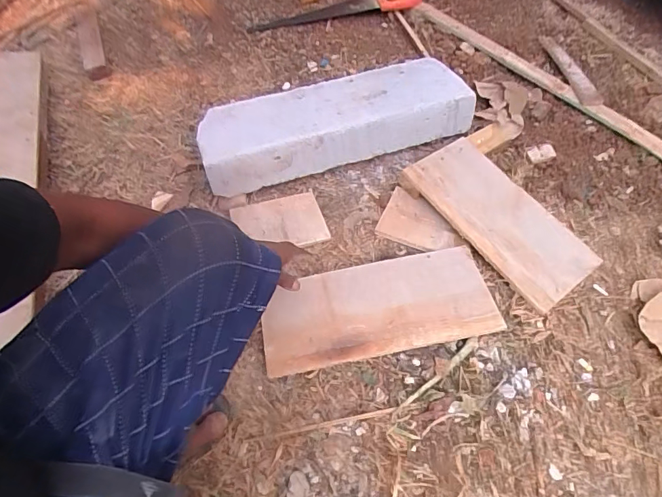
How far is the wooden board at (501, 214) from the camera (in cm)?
88.4
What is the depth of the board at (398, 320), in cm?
77.1
